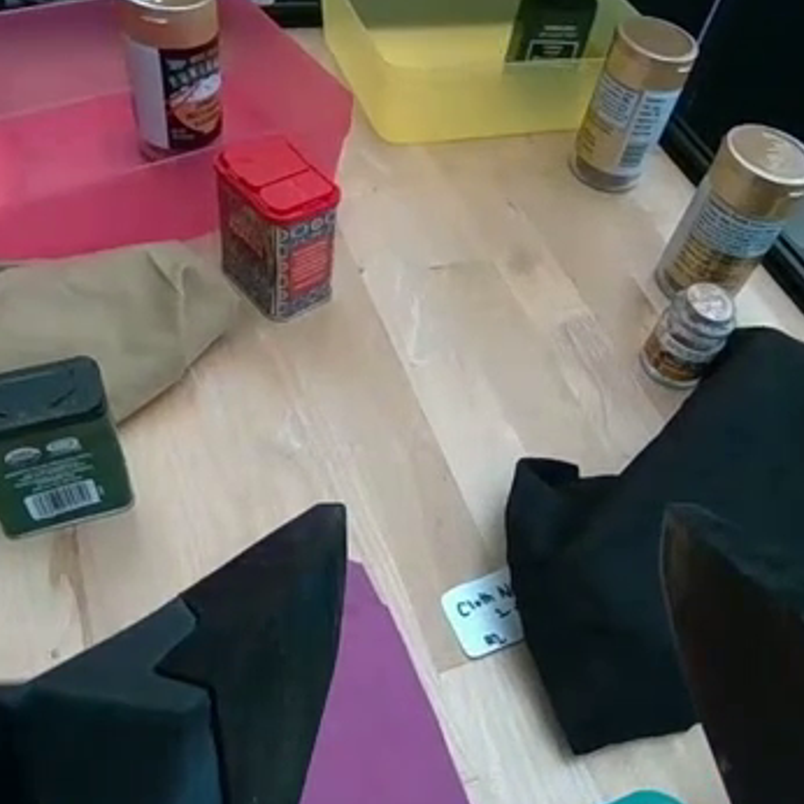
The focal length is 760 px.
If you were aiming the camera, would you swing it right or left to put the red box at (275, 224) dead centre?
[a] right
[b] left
b
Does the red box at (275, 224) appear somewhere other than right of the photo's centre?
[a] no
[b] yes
b
